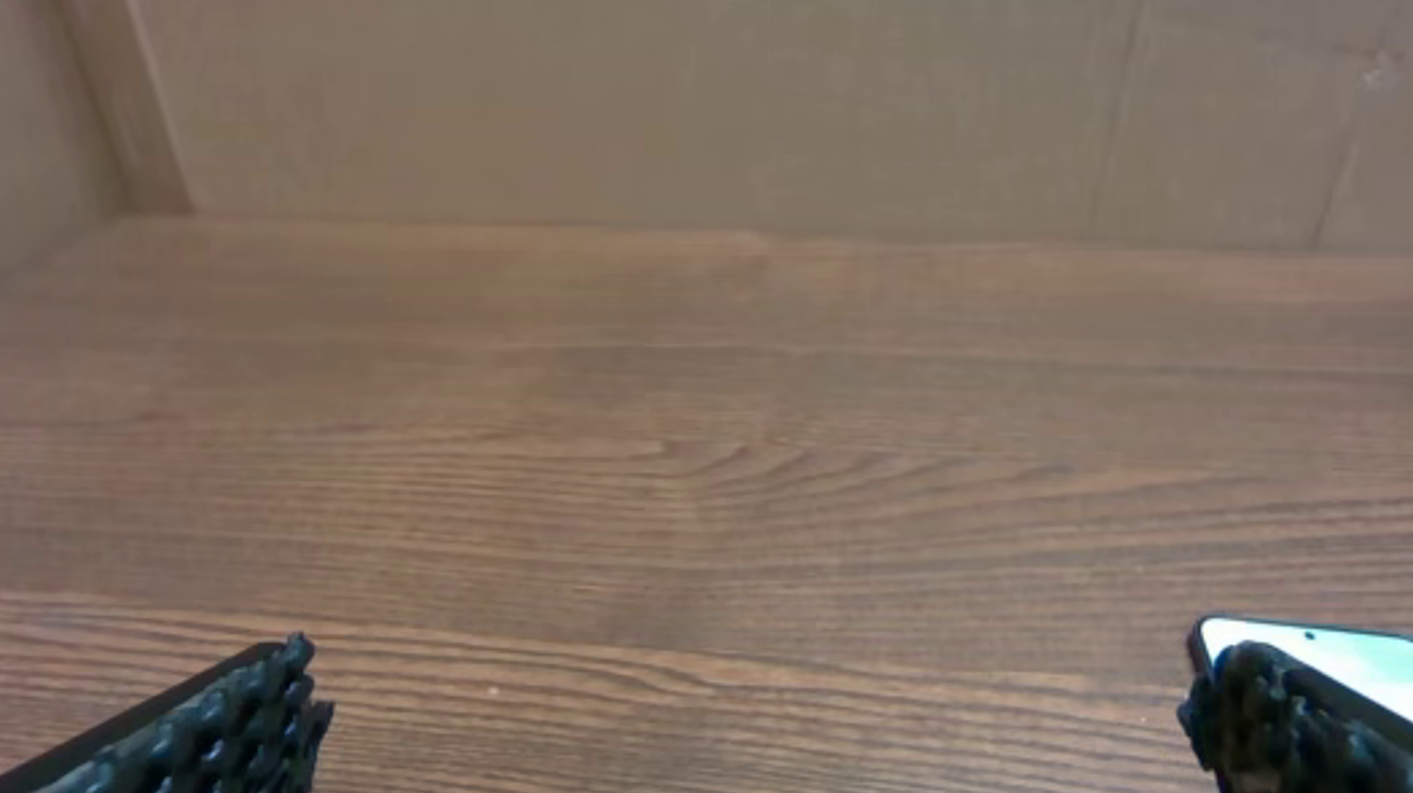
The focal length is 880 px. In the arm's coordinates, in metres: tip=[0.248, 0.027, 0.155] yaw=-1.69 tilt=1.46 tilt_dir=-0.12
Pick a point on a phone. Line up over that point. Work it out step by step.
Phone: pixel (1384, 665)
Going straight down, the gripper lands: below the image
Error right in the image ≈ 0.216 m
Error up in the image ≈ 0.129 m
Image right, in the arm's axes = (cos(yaw), sin(yaw)) = (cos(-1.69), sin(-1.69)) = (-0.119, -0.993)
Image up, in the arm's axes = (-sin(yaw), cos(yaw)) = (0.993, -0.119)
Move = error right * image right + error up * image up = 0.216 * (-0.119, -0.993) + 0.129 * (0.993, -0.119) = (0.102, -0.230) m
Target = tip + move = (0.248, 0.027) + (0.102, -0.230) = (0.350, -0.203) m
Distance to move = sqrt(0.102^2 + (-0.230)^2) = 0.252 m
Lined up before moving (within 0.02 m)? 0.252 >= 0.02, so no
